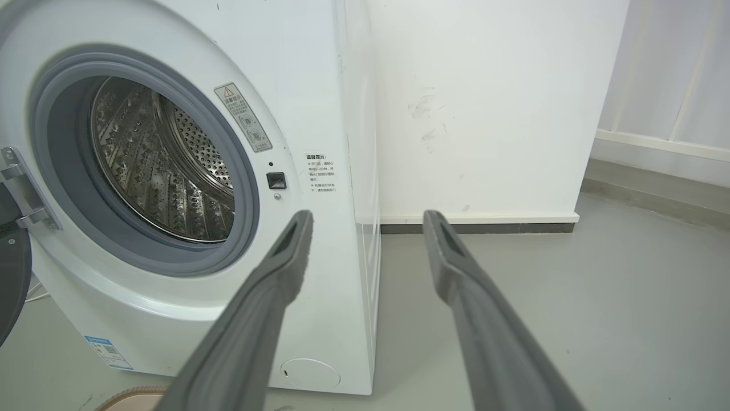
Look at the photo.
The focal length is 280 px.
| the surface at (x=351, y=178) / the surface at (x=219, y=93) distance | 174 millimetres |
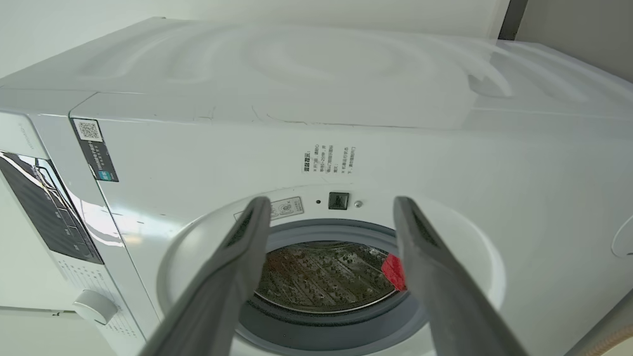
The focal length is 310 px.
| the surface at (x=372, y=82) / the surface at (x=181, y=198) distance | 249 millimetres |
